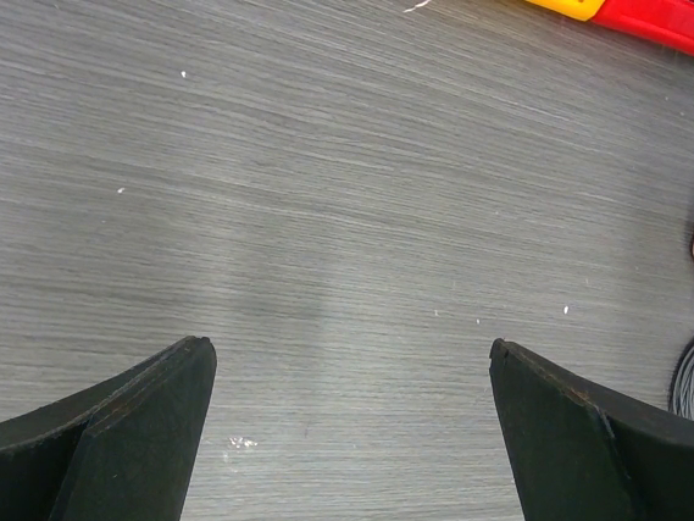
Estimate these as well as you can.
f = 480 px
1. Is the red bin at pixel (x=693, y=27) on the left or right of the gripper as seen in the photo?
Right.
2. Tell me whether the jaws would still fall short of the red bin at pixel (x=693, y=27) once pushed 20 cm along their axis.
Yes.
